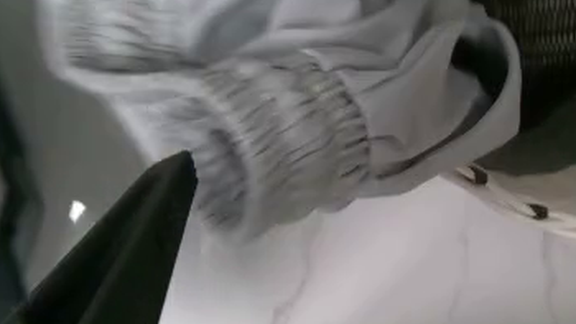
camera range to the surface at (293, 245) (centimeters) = 69
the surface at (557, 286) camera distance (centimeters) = 79
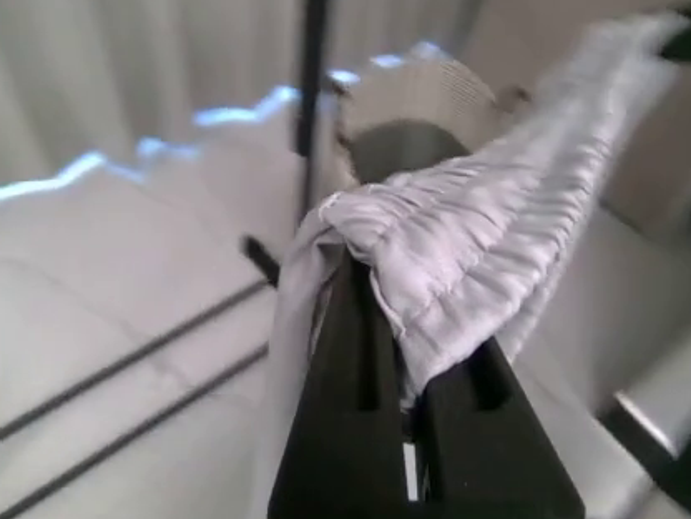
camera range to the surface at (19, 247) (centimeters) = 122
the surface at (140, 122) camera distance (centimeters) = 137
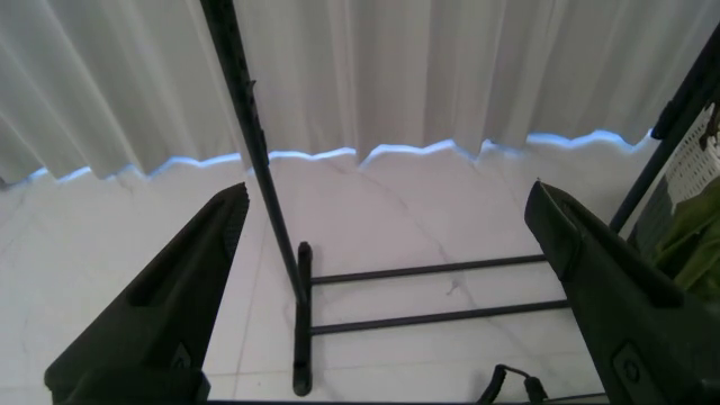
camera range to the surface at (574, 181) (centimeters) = 124
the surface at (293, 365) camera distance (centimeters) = 81
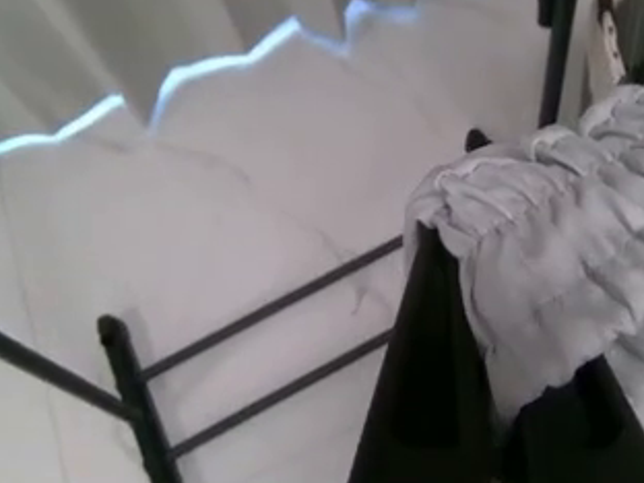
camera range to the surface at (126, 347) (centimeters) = 114
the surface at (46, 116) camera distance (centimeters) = 140
